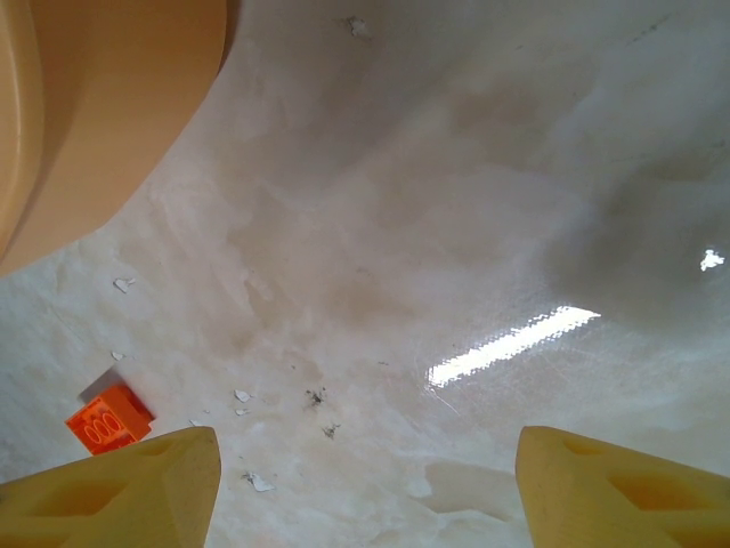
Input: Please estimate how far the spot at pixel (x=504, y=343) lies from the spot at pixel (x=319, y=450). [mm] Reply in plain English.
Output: From the spot at pixel (x=504, y=343) to the spot at pixel (x=319, y=450) it is 100 millimeters.
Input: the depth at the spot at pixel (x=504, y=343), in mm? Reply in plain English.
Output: The spot at pixel (x=504, y=343) lies at roughly 126 millimeters from the camera.
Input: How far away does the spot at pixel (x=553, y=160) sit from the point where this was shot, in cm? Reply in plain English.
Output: The distance between the lens and the spot at pixel (x=553, y=160) is 10.0 centimeters.
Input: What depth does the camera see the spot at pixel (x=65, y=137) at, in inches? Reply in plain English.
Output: In this image, the depth of the spot at pixel (x=65, y=137) is roughly 3.3 inches.
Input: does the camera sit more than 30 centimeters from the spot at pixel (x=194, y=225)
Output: No
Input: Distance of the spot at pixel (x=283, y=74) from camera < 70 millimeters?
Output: No
